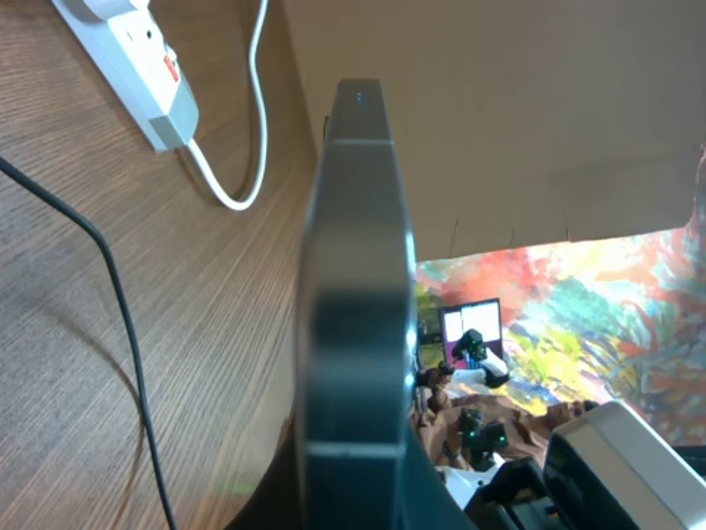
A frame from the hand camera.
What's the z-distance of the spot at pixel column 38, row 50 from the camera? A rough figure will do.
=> about 25 centimetres
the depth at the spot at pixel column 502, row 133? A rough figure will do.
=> about 81 centimetres
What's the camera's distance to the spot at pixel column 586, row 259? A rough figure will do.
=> about 245 centimetres
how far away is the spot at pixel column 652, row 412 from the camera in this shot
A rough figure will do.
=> about 270 centimetres
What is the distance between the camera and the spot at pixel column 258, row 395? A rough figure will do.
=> about 48 centimetres
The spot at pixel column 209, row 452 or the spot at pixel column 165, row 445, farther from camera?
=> the spot at pixel column 165, row 445
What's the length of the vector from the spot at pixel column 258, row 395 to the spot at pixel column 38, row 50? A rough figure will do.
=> about 35 centimetres
